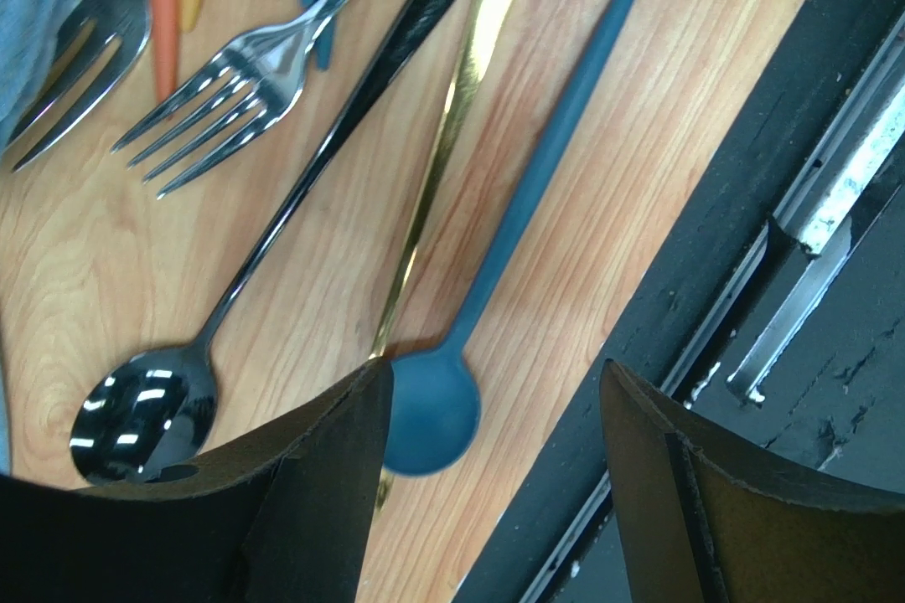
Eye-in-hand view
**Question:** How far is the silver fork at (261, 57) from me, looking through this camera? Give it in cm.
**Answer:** The range from the camera to the silver fork at (261, 57) is 15.1 centimeters.

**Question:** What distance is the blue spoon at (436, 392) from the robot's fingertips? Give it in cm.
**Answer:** From the end effector fingertips to the blue spoon at (436, 392) it is 4.3 centimeters.

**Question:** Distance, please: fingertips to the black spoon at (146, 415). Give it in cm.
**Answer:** The separation between the fingertips and the black spoon at (146, 415) measures 11.7 centimeters.

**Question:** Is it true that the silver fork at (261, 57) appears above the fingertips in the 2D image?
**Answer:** Yes.

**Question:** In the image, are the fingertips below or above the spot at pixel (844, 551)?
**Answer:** In the image, the fingertips are above the spot at pixel (844, 551).

